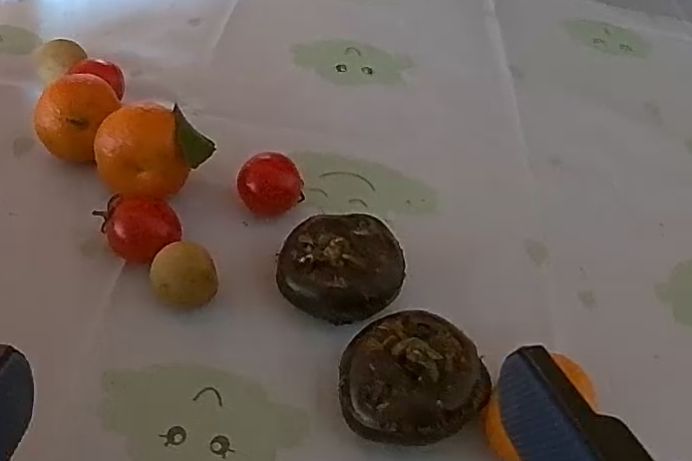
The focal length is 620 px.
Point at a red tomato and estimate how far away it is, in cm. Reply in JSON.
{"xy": [142, 226], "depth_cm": 22.2}
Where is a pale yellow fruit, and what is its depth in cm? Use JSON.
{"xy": [182, 271], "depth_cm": 21.0}
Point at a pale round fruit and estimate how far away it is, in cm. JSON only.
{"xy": [58, 55], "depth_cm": 29.9}
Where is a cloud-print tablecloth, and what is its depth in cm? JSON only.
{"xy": [625, 175], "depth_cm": 27.7}
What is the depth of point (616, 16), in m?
0.391
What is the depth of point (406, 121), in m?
0.300
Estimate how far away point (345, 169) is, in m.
0.275
